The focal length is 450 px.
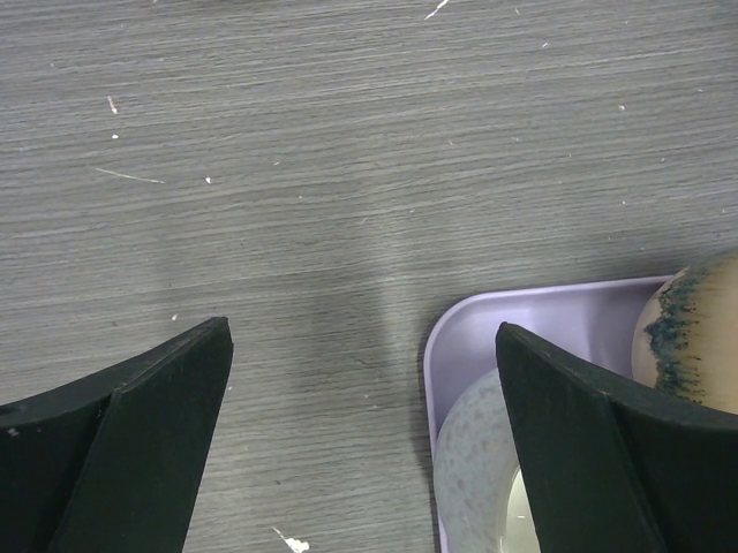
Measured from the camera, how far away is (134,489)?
0.088 metres

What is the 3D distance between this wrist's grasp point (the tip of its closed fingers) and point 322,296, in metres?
0.083

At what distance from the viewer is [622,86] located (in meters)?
0.243

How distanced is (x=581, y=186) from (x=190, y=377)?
0.213 m

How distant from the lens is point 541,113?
9.46 inches

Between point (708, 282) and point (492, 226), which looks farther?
point (492, 226)

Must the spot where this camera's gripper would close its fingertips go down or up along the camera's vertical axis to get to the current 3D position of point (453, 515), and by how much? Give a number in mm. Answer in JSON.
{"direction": "down", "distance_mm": 66}

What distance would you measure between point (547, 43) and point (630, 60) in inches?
1.83

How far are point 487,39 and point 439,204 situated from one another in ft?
0.317

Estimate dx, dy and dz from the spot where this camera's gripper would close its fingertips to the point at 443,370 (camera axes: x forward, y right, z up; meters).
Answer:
(0.073, 0.039, -0.028)

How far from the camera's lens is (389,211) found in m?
0.234

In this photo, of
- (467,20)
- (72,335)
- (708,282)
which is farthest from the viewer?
(467,20)

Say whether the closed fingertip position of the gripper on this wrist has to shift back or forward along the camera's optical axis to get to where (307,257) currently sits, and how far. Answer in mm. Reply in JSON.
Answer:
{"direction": "forward", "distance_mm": 81}

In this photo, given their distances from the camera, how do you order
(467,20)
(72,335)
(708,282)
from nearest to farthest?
(708,282) → (72,335) → (467,20)

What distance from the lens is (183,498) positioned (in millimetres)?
111

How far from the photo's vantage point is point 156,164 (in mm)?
234

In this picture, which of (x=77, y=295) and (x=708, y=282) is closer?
(x=708, y=282)

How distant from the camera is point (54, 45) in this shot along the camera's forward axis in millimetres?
240

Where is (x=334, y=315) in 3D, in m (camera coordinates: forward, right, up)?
(0.228, -0.017, -0.018)

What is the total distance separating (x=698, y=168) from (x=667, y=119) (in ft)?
0.103

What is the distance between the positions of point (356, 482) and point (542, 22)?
26.3 centimetres

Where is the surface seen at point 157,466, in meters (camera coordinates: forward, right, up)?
(0.097, -0.046, -0.041)

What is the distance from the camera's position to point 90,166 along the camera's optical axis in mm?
234

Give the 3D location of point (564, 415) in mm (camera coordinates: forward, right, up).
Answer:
(98, 43, -30)

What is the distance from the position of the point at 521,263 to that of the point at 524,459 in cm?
12.8

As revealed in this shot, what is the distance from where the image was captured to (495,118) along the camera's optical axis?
9.44 inches
